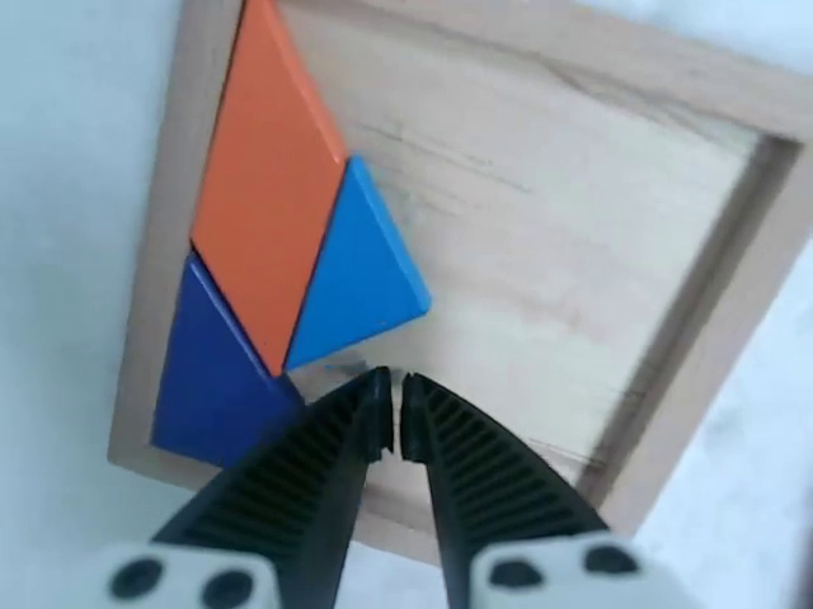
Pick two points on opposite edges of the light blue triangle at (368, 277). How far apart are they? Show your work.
True size ≈ 2.4 cm
Edge pixels: (318, 261), (429, 296)
Size in pixels = √((429 - 318)² + (296 - 261)²) = 116 px
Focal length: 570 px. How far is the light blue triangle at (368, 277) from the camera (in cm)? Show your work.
Distance = focal length · true size / size in pixels = 570 · 2.4 / 116 = 11.8 cm
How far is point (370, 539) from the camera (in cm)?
13.9
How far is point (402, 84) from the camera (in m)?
0.109
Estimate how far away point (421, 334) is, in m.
0.125
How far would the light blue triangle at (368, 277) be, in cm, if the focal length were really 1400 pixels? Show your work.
Distance = focal length · true size / size in pixels = 1400 · 2.4 / 116 = 29.0 cm
